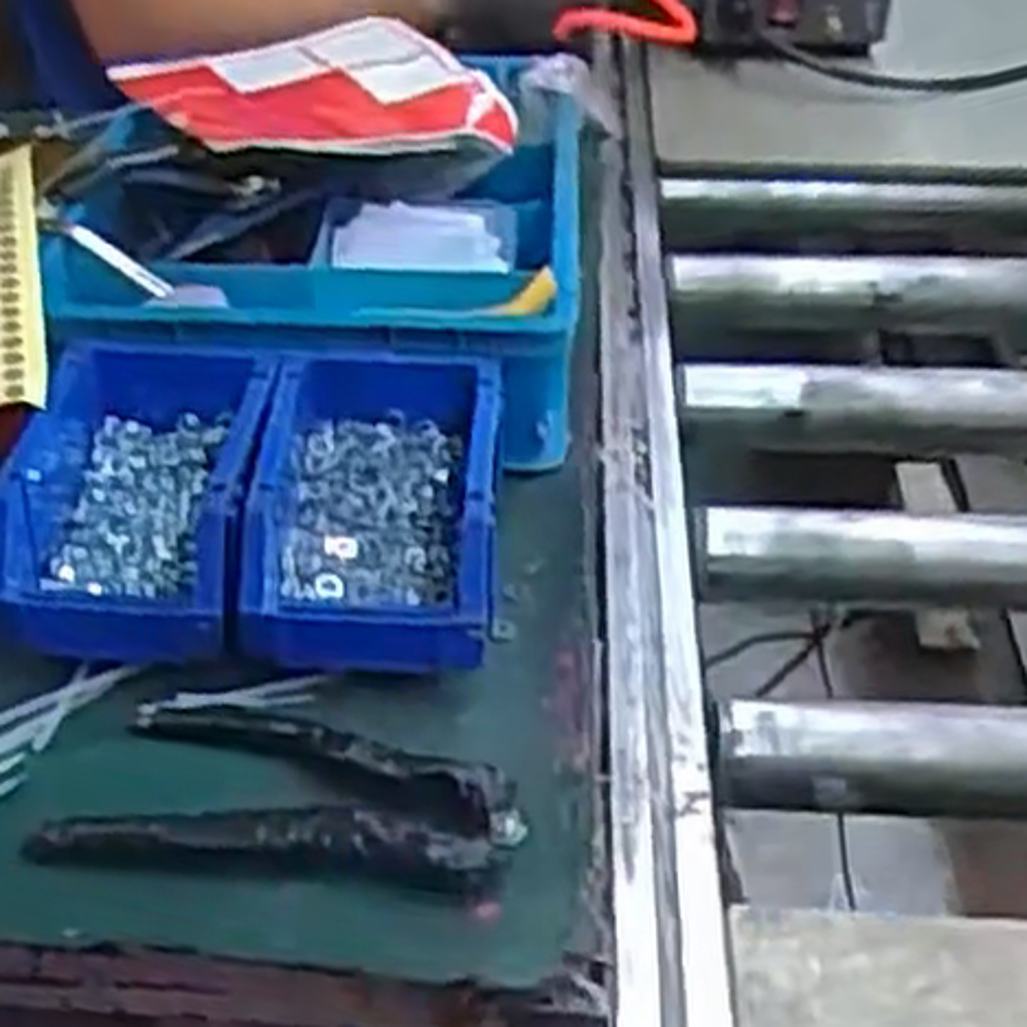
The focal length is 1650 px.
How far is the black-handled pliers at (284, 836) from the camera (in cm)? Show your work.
Edge pixels: (40, 827), (516, 845)
Actual size parallel to the image plane ≈ 18.1 cm
Apparent size = sqrt((516 - 40)^2 + (845 - 827)^2) = 476 px
Depth = focal length * actual size / apparent size = 1650 * 18.1 / 476 = 62.7 cm
